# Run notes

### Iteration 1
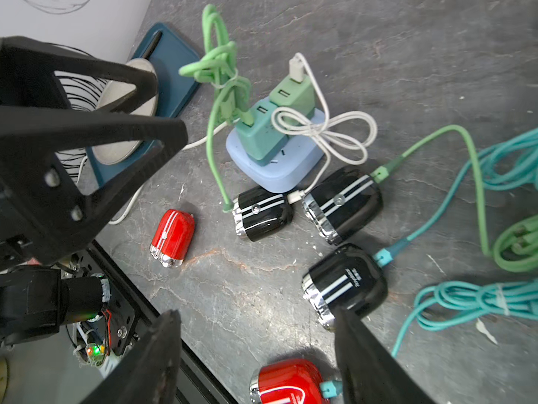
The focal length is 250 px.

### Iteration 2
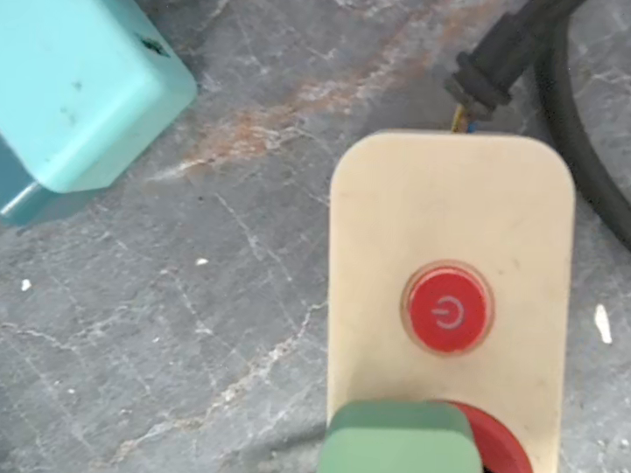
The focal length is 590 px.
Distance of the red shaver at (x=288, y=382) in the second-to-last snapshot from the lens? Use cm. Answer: Close to 23 cm.
